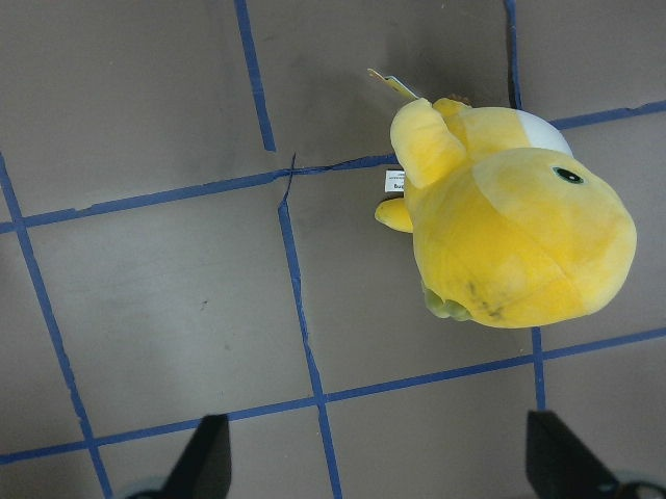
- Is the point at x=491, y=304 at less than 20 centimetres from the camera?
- No
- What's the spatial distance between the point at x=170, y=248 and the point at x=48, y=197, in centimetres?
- The distance is about 11.8 centimetres.
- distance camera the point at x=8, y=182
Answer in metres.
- Depth: 0.438 metres.
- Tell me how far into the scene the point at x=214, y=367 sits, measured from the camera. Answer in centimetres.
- About 49.0 centimetres from the camera.
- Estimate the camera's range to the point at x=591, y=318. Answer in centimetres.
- About 50.4 centimetres.
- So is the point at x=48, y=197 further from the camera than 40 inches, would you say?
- No
